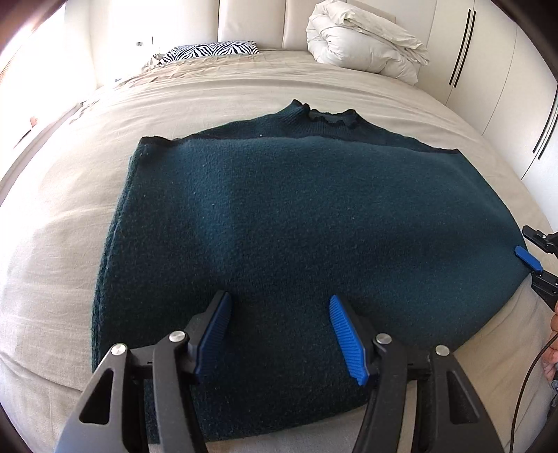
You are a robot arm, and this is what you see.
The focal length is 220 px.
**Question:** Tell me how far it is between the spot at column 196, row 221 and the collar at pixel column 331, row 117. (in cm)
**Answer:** approx. 24.4 cm

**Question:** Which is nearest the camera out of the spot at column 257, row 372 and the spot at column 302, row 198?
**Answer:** the spot at column 257, row 372

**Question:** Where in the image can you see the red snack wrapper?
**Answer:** The camera can't see the red snack wrapper from here.

